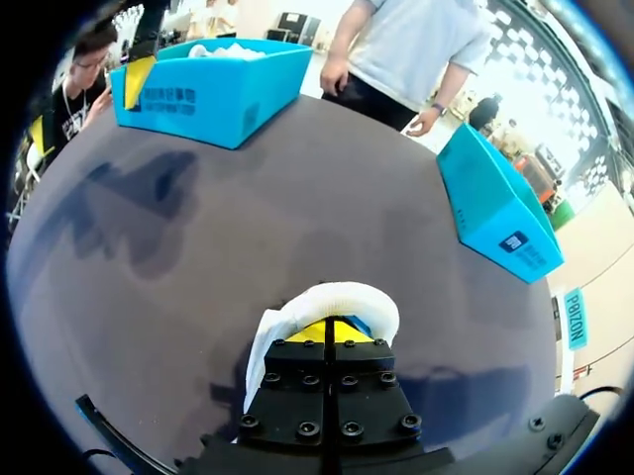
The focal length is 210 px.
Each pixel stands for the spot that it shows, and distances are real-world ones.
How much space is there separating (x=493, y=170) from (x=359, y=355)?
38.1 cm

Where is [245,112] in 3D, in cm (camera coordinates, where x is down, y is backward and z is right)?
(-18.4, -23.3, -12.1)

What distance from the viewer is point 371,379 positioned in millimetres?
63

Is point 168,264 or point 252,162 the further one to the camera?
point 252,162

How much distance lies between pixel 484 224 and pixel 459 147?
22.7cm

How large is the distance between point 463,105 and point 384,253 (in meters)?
7.27

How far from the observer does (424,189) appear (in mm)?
375

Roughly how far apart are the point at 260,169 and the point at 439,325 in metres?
0.32

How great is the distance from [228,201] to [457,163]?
461 millimetres

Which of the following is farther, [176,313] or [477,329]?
[477,329]

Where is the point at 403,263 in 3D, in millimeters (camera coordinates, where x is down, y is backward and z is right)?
(27, -259, 94)

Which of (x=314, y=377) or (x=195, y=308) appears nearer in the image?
(x=314, y=377)

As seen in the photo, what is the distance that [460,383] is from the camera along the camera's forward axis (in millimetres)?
192

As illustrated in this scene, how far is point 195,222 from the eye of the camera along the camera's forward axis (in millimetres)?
195

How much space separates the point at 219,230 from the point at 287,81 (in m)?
0.32

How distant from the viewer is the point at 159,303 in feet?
0.46

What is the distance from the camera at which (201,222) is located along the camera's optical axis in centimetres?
19.7

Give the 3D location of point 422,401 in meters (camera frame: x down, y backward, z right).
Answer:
(0.180, -0.170, 0.104)

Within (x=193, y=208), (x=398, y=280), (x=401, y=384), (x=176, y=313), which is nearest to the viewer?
(x=176, y=313)

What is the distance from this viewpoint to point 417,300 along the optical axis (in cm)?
23.7

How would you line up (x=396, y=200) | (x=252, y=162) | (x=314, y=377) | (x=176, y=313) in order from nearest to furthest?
(x=314, y=377), (x=176, y=313), (x=252, y=162), (x=396, y=200)

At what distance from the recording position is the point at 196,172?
0.742 ft

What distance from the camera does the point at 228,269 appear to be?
184mm
